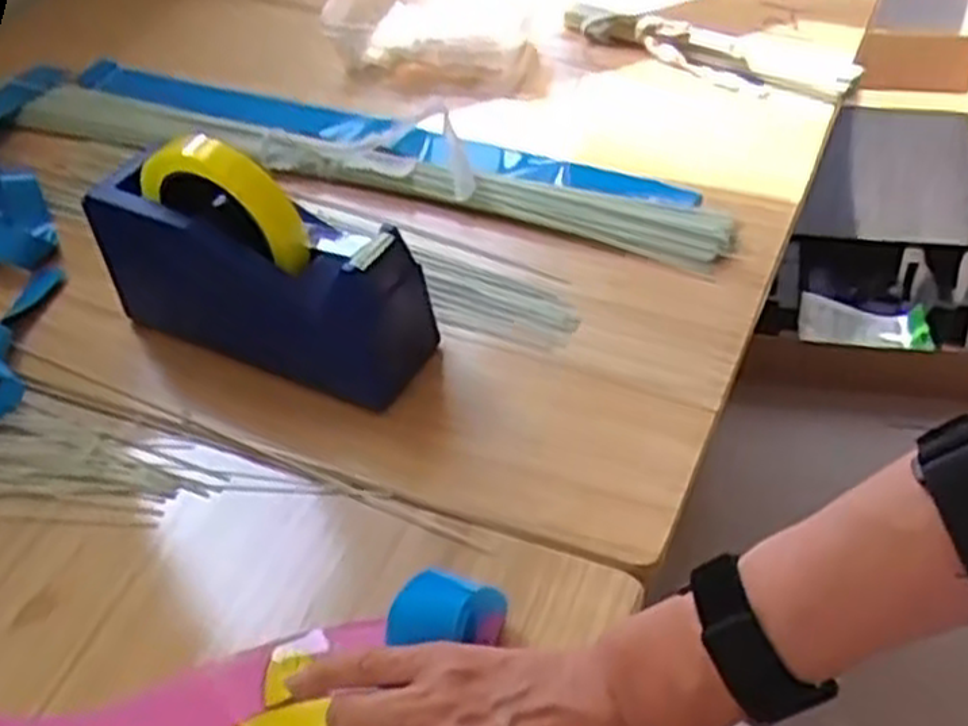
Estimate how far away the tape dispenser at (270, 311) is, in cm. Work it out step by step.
Opposite edges: (87, 220), (440, 336)
Physical size ~ 22.1 cm
Size in pixels = sqrt((440 - 87)**2 + (336 - 220)**2) = 372 px
Focal length ~ 1010 px
Distance from the camera = focal length * physical size / size in pixels = 1010 * 22.1 / 372 = 60.0 cm
